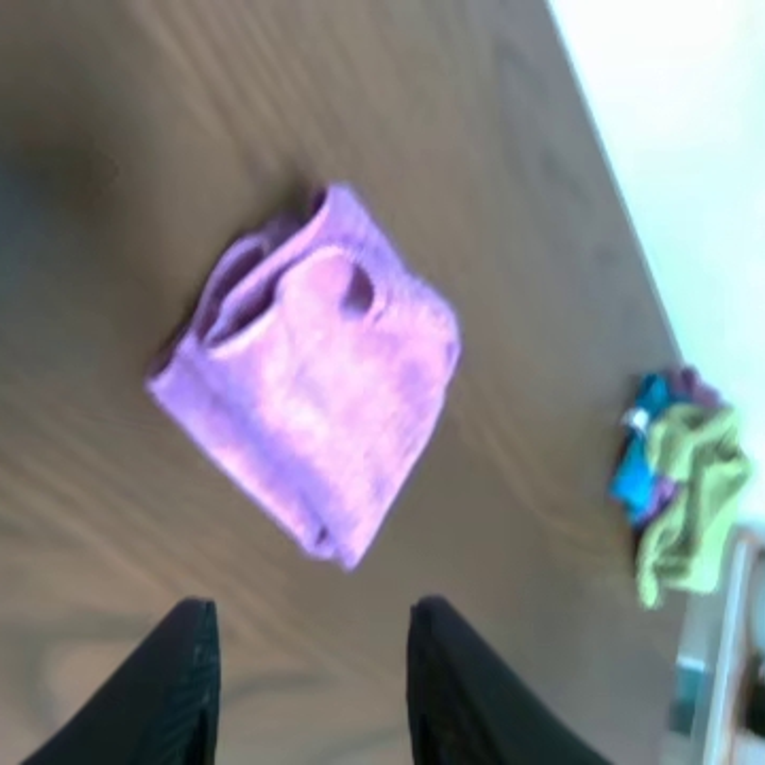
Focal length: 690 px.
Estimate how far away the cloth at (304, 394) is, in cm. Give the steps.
Physical span ≈ 12.1 cm
Endpoints: (226, 473), (420, 279)
Span in pixels = √((420 - 226)² + (473 - 279)²) = 274 px
Distance = focal length × physical span / span in pixels = 690 × 12.1 / 274 = 30.5 cm
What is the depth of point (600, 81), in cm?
61.3
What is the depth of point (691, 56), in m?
0.570
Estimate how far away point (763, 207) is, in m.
0.668
